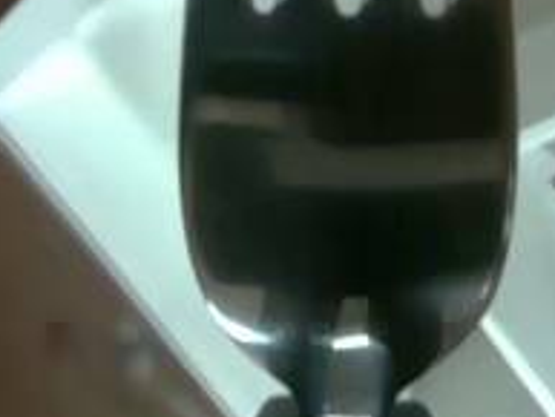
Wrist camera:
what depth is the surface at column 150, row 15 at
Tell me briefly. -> Close to 0.326 m.
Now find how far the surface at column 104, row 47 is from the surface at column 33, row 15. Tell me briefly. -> Straight line: 0.026 m.
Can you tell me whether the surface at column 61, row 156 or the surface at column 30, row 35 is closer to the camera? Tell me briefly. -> Should be the surface at column 30, row 35.
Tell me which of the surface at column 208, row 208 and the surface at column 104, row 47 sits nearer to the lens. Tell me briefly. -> The nearer one is the surface at column 208, row 208.
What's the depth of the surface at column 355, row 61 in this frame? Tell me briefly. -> The camera is 0.093 m from the surface at column 355, row 61.
